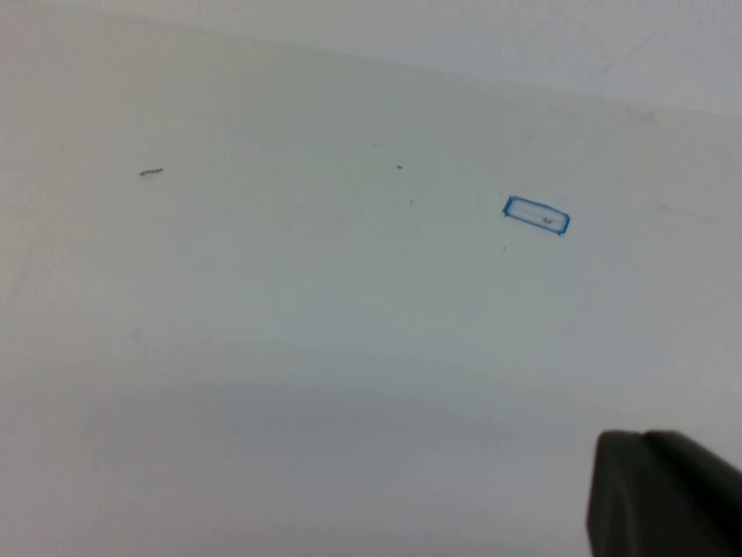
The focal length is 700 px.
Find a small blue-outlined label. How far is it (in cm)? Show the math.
Position in the image: (529, 211)
Edge pixels: (506, 203), (568, 226)
Size in pixels = sqrt((568 - 506)^2 + (226 - 203)^2) = 66 px
True size ≈ 3.7 cm
Depth = focal length * true size / size in pixels = 700 * 3.7 / 66 = 39.2 cm
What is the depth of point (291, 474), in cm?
25.7
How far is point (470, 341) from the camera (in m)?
0.324
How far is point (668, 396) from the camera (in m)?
0.319
